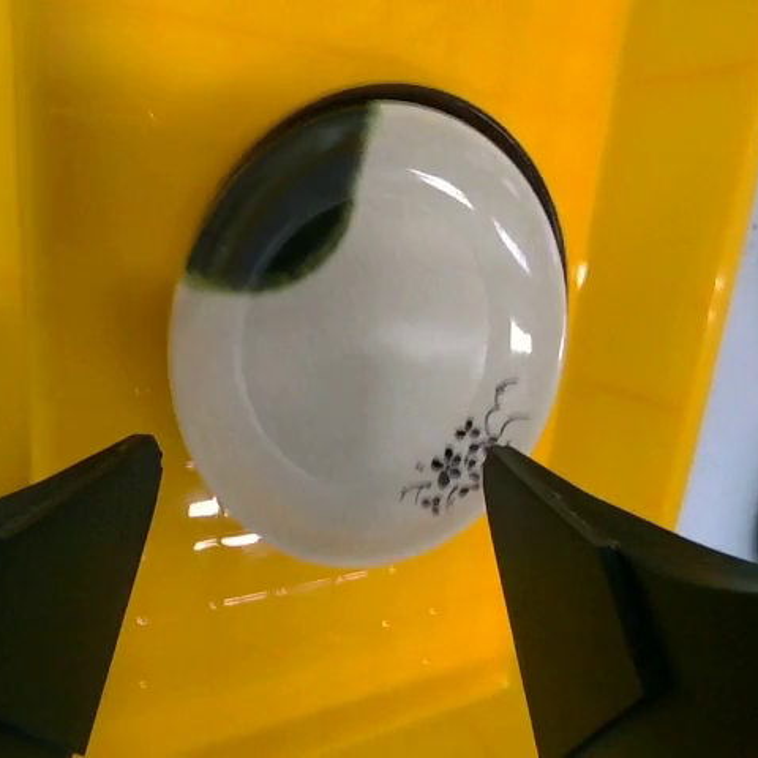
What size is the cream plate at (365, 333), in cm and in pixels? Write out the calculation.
Physical size ≈ 15.4 cm
Edges: (368, 86), (368, 566)
Size in pixels = 566 - 86 = 480 px
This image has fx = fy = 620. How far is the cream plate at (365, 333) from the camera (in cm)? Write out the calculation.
Depth = focal length × physical size / size in pixels = 620 × 15.4 / 480 = 19.9 cm
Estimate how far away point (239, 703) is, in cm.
24.6
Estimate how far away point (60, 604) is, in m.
0.10
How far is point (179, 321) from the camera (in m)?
0.17
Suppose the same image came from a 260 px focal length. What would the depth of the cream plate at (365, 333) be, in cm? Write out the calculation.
Depth = focal length × physical size / size in pixels = 260 × 15.4 / 480 = 8.3 cm
